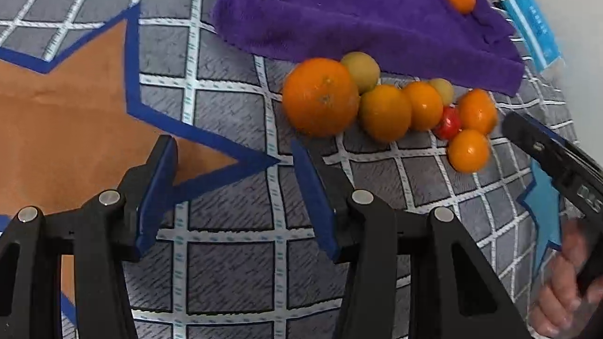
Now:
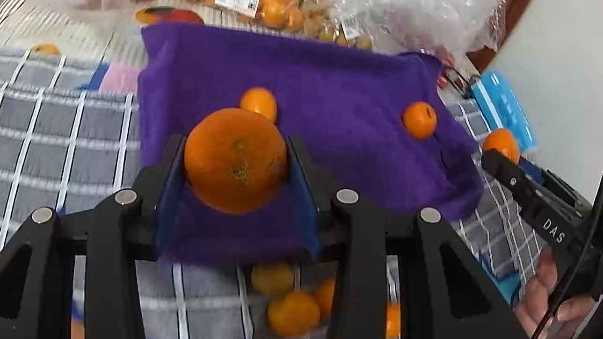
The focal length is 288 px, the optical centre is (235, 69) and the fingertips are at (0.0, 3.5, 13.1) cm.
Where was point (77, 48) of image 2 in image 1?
out of view
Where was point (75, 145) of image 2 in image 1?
out of view
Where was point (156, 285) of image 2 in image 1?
[237, 70]
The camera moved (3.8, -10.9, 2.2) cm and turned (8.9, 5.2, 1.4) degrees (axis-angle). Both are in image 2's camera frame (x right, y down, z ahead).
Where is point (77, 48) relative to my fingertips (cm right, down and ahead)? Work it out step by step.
Same point in image 1: out of view, so can't triangulate
Depth ≈ 26.4 cm
Right of the camera ≈ -16.2 cm
Down from the camera ≈ -2.2 cm
From the fingertips = (right, down, depth) − fingertips = (-16.2, -2.2, 26.4) − (0.0, 3.5, 13.1) = (-16.2, -5.7, 13.3) cm
Between the fingers? no
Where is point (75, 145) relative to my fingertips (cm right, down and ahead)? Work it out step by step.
Same point in image 1: out of view, so can't triangulate
Depth ≈ 19.4 cm
Right of the camera ≈ -12.5 cm
Down from the camera ≈ 5.9 cm
From the fingertips = (right, down, depth) − fingertips = (-12.5, 5.9, 19.4) − (0.0, 3.5, 13.1) = (-12.5, 2.4, 6.3) cm
Between the fingers? no
